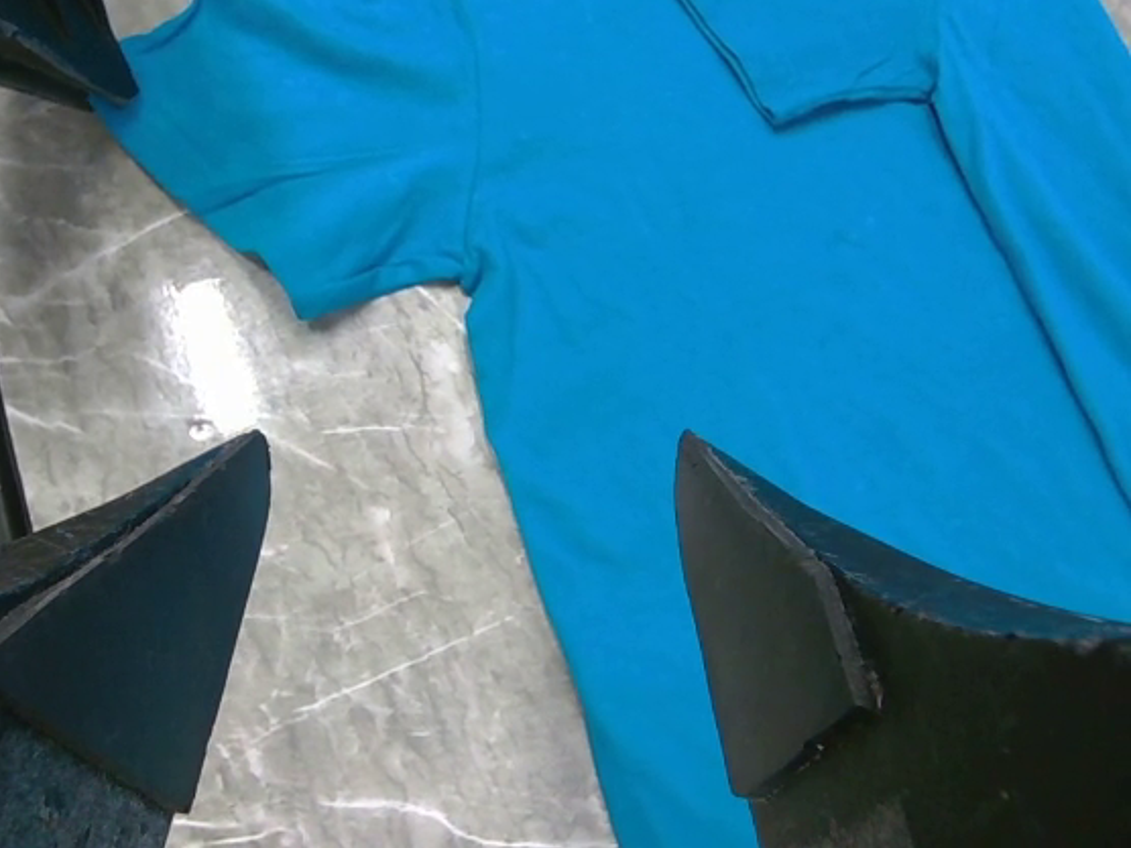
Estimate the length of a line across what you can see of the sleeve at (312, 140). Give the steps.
Physical size ≈ 14.5 cm
Edges: (218, 231), (454, 6)
Size in the image = sqrt((454 - 218)^2 + (231 - 6)^2) = 326 px
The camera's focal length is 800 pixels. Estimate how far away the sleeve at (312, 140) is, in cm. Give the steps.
Depth = focal length * physical size / size in the image = 800 * 14.5 / 326 = 35.6 cm
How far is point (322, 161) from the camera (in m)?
0.34
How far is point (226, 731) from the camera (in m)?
0.30
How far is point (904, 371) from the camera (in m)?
0.33
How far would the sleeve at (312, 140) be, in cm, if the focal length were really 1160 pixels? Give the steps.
Depth = focal length * physical size / size in the image = 1160 * 14.5 / 326 = 51.6 cm
